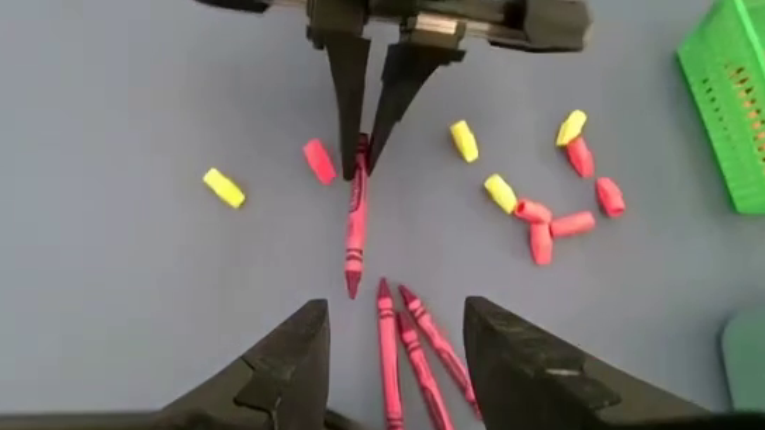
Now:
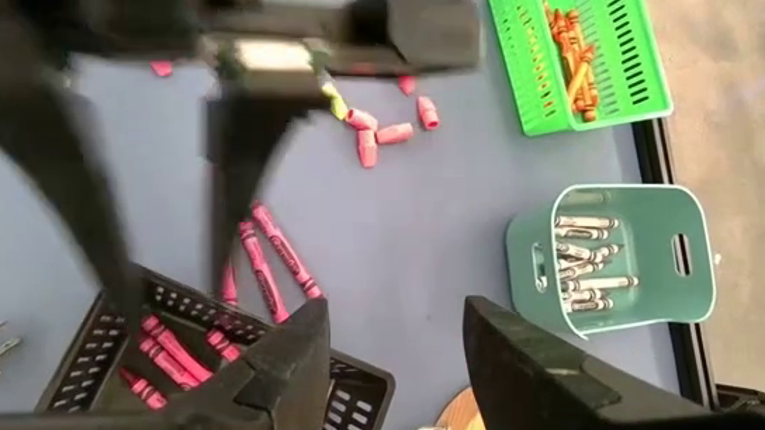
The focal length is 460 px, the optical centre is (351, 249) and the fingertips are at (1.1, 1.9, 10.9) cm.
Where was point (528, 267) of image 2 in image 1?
[759, 381]
